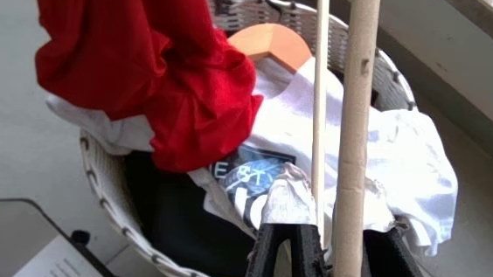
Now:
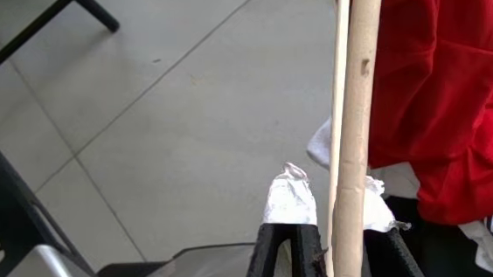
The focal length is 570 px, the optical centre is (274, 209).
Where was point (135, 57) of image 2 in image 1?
out of view
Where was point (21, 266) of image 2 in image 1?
out of view
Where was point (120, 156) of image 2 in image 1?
out of view
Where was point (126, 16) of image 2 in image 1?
out of view
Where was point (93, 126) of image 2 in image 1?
out of view
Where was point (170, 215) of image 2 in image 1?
out of view
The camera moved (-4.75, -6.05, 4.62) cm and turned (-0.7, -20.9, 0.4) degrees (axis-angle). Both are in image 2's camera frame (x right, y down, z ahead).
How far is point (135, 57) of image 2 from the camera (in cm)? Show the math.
Match in image 1: out of view, so can't triangulate
Depth ≈ 119.6 cm
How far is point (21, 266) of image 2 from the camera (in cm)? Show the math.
Match in image 1: out of view, so can't triangulate
Depth ≈ 49.9 cm
